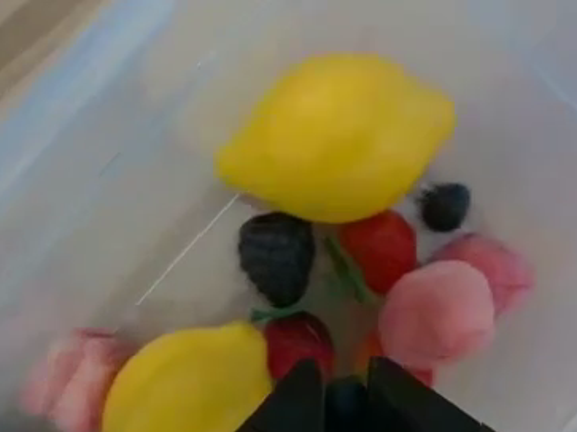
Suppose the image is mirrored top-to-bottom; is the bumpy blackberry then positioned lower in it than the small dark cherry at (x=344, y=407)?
Yes.
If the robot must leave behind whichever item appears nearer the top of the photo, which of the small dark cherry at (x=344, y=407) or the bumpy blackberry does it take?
The small dark cherry.
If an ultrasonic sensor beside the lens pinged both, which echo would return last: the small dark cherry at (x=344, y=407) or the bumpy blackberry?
The bumpy blackberry.
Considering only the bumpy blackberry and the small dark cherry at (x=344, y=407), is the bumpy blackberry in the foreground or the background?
The background.
